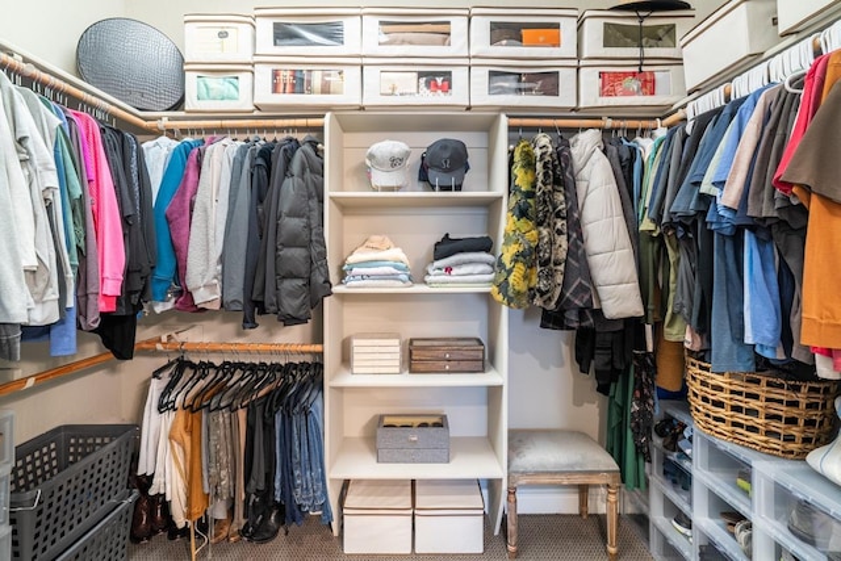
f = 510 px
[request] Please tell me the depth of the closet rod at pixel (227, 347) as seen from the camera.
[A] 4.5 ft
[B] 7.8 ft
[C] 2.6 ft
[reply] B
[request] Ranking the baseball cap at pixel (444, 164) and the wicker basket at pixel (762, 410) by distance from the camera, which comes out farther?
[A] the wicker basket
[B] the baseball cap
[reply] B
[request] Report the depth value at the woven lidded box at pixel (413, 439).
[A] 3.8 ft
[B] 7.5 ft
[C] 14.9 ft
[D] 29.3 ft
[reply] B
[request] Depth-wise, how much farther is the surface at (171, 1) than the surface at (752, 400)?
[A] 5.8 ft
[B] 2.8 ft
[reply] B
